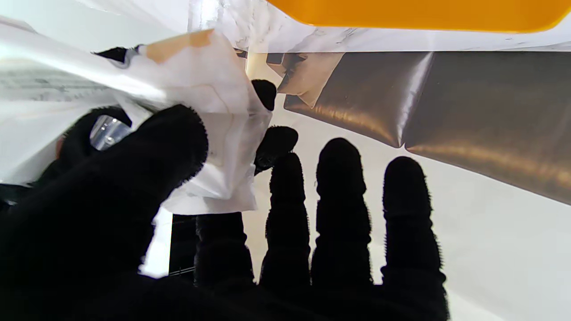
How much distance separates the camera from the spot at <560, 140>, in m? approx. 0.305 m
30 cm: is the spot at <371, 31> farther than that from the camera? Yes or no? yes
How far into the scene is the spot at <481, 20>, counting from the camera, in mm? approx. 148 mm
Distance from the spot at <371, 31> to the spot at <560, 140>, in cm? approx. 29.6 cm
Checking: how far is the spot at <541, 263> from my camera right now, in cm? approx. 31.7 cm
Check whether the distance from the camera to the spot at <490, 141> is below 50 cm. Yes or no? yes
